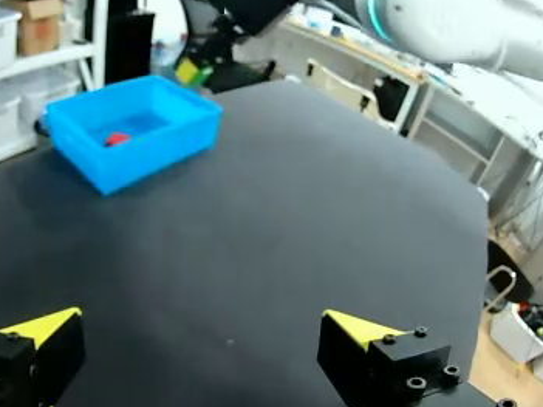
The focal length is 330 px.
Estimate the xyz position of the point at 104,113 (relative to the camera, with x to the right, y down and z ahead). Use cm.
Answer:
(-27.5, -15.2, 48.0)

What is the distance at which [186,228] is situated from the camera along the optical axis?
1.263 feet

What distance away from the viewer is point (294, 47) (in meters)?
3.20

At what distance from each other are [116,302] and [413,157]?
2.502ft

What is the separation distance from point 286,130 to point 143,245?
42.7cm

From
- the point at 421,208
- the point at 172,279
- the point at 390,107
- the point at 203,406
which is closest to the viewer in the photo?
the point at 203,406

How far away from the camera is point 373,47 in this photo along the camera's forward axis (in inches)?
99.27

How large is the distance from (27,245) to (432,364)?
37.4 cm

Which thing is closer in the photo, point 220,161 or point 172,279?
point 172,279

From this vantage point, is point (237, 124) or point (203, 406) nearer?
point (203, 406)

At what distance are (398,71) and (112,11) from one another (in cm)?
198.4

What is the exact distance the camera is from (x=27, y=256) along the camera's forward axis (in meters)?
0.27

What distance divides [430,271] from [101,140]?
22.27 inches

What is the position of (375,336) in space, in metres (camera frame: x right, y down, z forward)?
(0.034, 0.041, 0.093)

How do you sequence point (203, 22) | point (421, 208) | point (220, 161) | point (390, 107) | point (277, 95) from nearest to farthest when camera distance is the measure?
point (220, 161), point (421, 208), point (277, 95), point (203, 22), point (390, 107)

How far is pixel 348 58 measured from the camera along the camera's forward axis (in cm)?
301.3

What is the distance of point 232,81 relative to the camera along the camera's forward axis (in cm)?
167.6

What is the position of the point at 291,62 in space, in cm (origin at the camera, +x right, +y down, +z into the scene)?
(26.6, -149.7, 328.9)

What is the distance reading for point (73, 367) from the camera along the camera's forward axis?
0.275ft

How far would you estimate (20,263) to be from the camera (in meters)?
0.27

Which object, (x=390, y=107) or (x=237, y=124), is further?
(x=390, y=107)

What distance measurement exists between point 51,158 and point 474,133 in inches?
131.40

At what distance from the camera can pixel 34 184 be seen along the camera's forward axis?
1.150 feet
